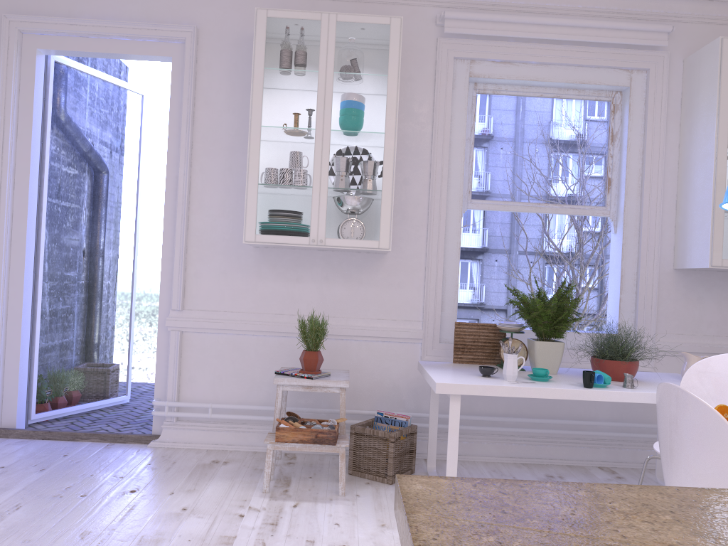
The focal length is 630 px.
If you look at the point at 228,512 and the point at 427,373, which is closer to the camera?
the point at 228,512

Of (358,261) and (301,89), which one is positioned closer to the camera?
(301,89)

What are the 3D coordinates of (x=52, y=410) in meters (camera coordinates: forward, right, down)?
(4.23, -2.09, 0.92)

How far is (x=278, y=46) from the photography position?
3.49 m

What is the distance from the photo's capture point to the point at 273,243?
3.49 meters

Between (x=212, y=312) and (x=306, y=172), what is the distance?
3.50ft

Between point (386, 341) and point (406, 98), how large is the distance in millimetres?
1509

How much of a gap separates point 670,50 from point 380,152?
6.60 ft

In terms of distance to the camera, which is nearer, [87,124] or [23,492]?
[23,492]

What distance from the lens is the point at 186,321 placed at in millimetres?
3838

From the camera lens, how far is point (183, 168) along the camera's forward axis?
12.6ft

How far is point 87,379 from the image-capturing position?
4494 mm

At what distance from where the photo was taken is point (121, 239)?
473 cm

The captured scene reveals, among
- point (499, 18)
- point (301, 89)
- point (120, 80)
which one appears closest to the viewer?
point (301, 89)

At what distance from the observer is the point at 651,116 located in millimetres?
3942

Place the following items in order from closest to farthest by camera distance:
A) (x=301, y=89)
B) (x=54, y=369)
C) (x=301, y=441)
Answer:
(x=301, y=441)
(x=301, y=89)
(x=54, y=369)

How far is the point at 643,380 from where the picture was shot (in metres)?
3.29

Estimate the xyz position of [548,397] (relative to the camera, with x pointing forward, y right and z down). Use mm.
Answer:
(2895, 847, 573)

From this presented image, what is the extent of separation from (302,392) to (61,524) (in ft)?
5.16

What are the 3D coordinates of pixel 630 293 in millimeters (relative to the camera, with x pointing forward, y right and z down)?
(3971, 1677, 128)

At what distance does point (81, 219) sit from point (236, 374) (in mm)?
1628

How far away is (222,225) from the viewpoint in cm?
387

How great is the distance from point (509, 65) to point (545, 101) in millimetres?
345
